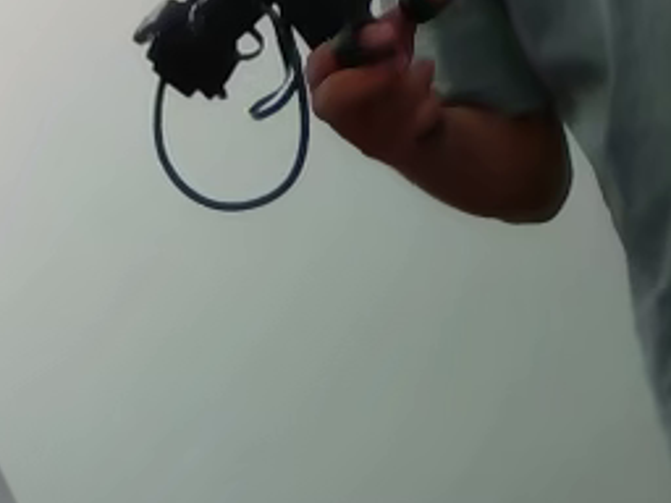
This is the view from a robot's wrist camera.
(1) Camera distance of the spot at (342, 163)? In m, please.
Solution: It's 2.90m away.
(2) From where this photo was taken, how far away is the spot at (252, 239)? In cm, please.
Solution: Roughly 283cm.
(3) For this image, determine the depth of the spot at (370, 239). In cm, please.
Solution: It's 287cm away.
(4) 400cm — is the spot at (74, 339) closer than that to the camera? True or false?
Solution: True.
